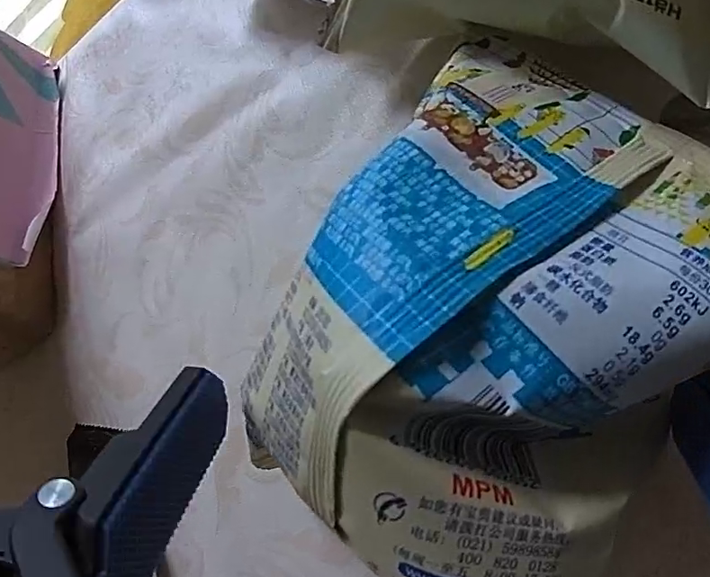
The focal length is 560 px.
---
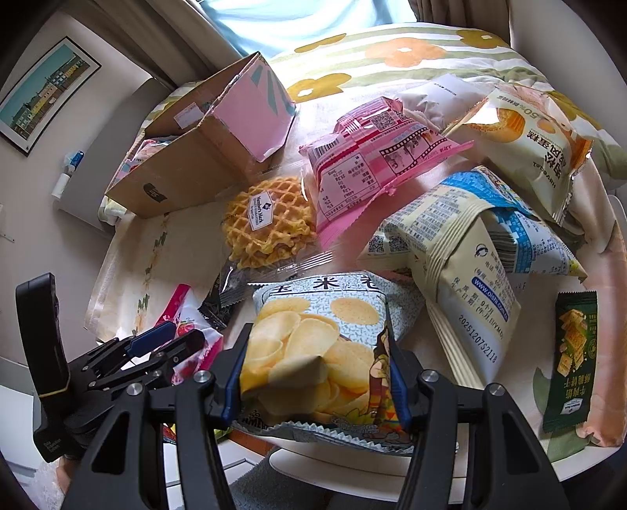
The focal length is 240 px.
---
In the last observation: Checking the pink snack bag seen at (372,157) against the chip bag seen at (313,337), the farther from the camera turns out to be the pink snack bag.
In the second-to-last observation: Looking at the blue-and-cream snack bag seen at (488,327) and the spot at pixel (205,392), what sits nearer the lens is the blue-and-cream snack bag seen at (488,327).
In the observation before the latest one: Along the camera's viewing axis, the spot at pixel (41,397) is 243 mm out.
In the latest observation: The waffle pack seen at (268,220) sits 186 mm from the camera.
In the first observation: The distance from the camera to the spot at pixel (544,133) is 104 mm.
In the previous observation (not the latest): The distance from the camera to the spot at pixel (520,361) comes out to 78 mm.
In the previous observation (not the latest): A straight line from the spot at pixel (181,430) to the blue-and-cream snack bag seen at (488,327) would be 61 mm long.
